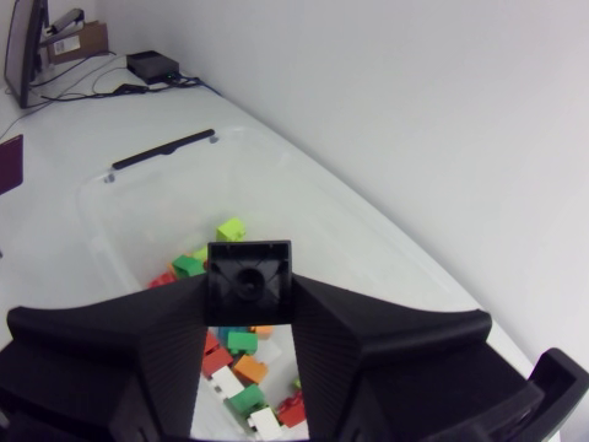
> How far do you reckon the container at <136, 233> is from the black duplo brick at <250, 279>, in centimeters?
19.7
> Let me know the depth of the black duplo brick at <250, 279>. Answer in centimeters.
10.3
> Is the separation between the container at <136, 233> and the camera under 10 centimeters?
no
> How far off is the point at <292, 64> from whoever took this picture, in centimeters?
51.4
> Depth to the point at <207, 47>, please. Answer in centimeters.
67.0
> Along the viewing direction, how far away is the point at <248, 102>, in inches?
26.1
